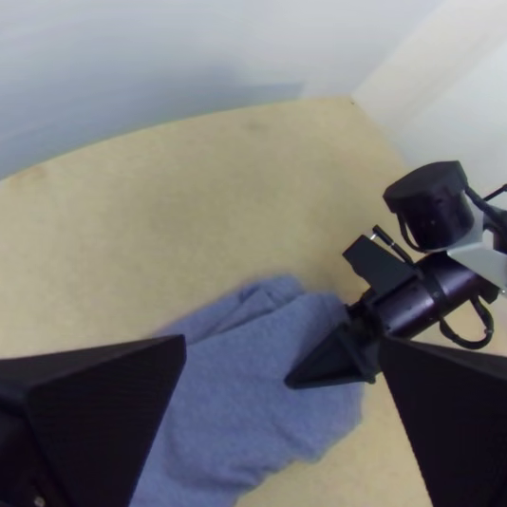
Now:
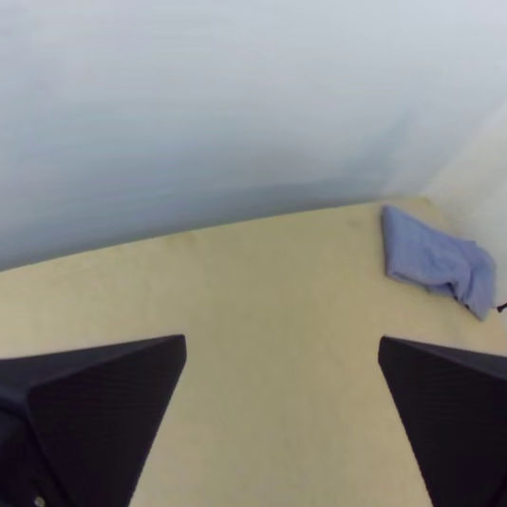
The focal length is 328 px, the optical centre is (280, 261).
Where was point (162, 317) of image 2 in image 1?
[8, 280]
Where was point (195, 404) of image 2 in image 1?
hidden
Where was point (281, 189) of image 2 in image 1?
[171, 101]
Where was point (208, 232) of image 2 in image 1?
[62, 161]
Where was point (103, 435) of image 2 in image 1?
on the gripper
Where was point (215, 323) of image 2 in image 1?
[69, 275]
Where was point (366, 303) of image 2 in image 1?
[275, 222]
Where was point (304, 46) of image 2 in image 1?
out of view
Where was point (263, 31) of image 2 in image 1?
out of view
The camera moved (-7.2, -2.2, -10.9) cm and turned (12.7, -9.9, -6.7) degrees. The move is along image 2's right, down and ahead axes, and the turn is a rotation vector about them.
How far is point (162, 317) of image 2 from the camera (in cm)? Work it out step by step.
Match in image 1: (8, 280)
Lens distortion: too large to triangulate
Estimated depth ≈ 36.6 cm
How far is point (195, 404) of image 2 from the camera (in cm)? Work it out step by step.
Match in image 1: hidden, so can't triangulate
Estimated depth ≈ 32.8 cm
